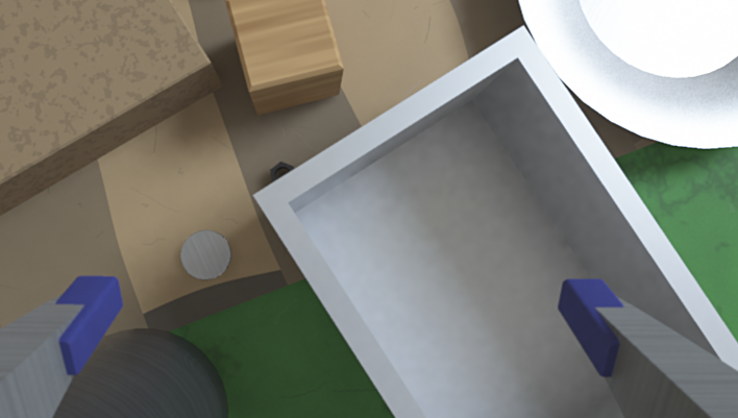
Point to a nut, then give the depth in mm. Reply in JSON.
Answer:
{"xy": [278, 167], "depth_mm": 216}

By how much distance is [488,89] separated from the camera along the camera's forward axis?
21.1 cm

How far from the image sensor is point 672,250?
0.180m

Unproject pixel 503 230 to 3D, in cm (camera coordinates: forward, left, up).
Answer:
(22.7, -5.6, -0.9)

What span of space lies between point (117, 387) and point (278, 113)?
126 mm

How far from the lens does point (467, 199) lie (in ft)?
0.742

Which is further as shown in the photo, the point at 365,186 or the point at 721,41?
the point at 721,41

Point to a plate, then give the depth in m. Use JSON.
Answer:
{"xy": [667, 39], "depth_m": 0.241}

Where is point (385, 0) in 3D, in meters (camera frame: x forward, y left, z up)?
(0.232, -0.007, 0.091)

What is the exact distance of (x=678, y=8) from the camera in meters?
0.243

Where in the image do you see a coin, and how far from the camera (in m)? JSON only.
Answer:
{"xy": [205, 254], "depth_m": 0.213}

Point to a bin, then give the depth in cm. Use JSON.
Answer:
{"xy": [485, 259], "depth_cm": 22.5}

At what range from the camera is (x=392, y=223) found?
0.222m

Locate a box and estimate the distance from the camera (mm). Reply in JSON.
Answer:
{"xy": [38, 87], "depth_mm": 185}

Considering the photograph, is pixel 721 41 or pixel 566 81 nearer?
pixel 566 81

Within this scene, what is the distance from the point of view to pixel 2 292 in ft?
0.675

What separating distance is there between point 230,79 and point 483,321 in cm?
14.5

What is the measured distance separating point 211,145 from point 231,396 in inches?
4.02

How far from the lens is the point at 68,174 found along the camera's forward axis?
0.688 feet

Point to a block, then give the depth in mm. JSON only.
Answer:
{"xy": [286, 46], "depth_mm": 190}

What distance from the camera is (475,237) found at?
8.87 inches

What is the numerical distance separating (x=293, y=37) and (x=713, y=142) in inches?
6.84
